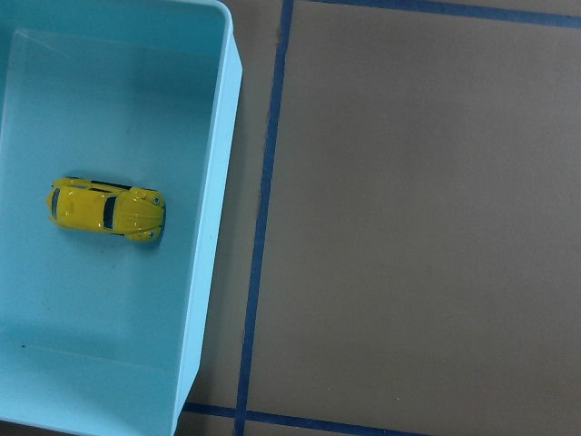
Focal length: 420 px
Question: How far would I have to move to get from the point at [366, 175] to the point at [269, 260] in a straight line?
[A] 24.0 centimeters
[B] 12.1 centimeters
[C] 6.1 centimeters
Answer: [B] 12.1 centimeters

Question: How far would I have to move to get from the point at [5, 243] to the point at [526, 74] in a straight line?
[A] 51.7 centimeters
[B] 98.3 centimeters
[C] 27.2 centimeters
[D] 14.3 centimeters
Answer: [A] 51.7 centimeters

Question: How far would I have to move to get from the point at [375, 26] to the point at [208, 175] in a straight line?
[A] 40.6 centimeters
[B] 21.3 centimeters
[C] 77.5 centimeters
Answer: [B] 21.3 centimeters

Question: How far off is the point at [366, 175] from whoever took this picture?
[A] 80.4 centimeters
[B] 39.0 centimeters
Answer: [B] 39.0 centimeters

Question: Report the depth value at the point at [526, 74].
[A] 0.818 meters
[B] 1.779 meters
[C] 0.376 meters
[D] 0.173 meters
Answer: [C] 0.376 meters

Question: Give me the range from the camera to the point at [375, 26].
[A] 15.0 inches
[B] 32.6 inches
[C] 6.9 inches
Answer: [A] 15.0 inches

